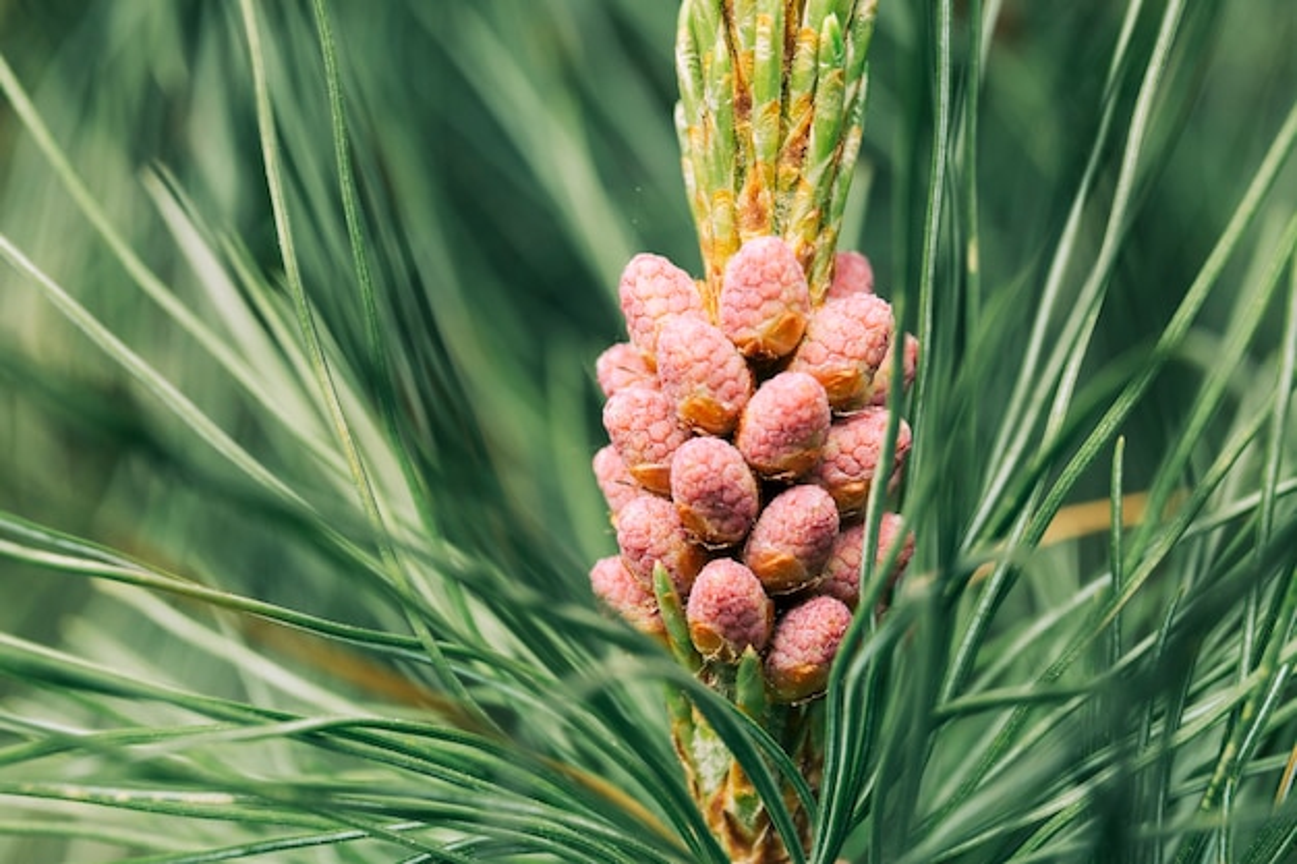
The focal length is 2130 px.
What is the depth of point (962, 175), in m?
0.182
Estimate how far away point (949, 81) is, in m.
0.180
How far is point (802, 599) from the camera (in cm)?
20.9
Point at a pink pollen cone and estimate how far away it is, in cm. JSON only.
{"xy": [765, 299], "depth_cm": 20.0}
